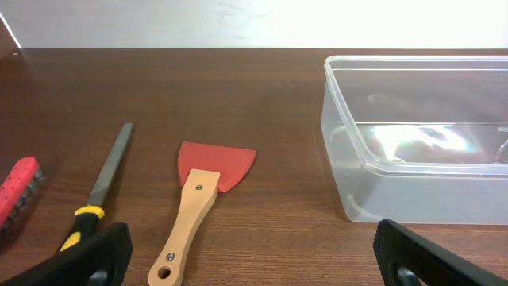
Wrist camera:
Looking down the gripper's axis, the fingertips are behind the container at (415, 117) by 267 mm.
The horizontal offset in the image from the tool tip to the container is 224 mm right.
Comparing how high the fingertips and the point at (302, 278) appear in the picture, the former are higher.
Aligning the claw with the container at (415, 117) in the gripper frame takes 224 mm right and 53 mm down.
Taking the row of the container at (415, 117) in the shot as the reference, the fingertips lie below it.
